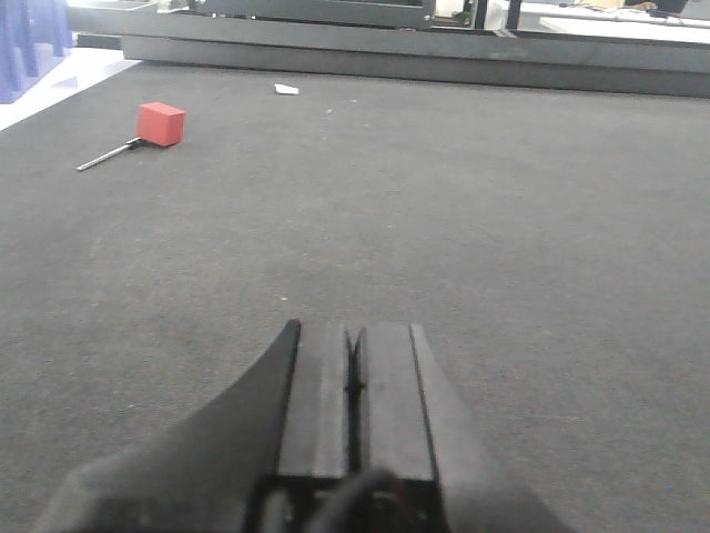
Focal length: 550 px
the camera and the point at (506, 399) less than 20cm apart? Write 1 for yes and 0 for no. 0
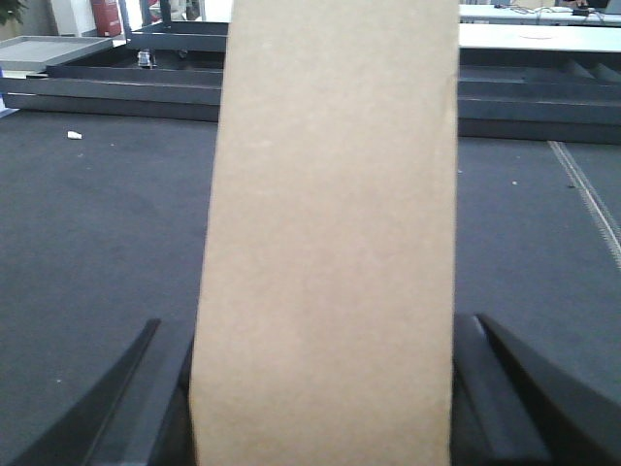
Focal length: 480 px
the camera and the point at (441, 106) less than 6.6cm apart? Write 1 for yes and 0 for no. 0
